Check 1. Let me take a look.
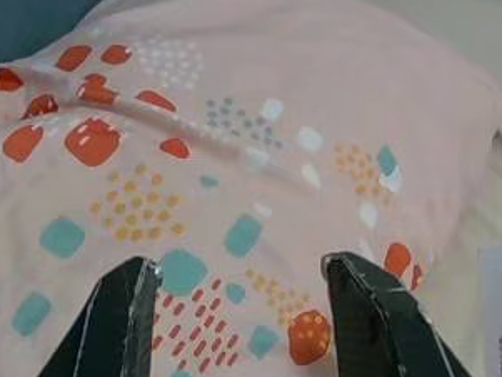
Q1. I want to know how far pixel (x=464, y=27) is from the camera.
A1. Around 0.917 metres.

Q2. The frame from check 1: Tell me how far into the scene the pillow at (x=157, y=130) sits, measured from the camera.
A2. Around 0.461 metres.

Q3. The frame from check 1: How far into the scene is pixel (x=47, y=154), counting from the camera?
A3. Around 0.431 metres.

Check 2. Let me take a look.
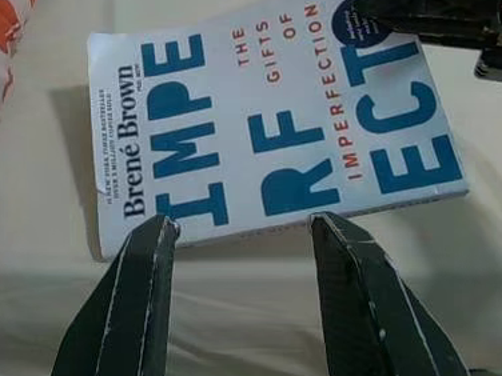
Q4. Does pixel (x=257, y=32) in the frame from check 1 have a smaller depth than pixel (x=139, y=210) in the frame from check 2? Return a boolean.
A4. False

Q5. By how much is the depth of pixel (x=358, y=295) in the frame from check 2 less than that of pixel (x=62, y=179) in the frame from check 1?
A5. 0.337 metres.

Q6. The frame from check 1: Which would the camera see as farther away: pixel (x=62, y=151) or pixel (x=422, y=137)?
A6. Pixel (x=422, y=137).

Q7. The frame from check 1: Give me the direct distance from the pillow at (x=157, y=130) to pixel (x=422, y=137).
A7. Around 0.255 metres.

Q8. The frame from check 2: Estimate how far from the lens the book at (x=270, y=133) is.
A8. Around 0.314 metres.

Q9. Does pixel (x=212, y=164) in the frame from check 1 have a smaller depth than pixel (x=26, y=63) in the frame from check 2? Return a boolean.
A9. False

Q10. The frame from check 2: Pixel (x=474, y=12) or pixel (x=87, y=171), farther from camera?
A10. Pixel (x=87, y=171).

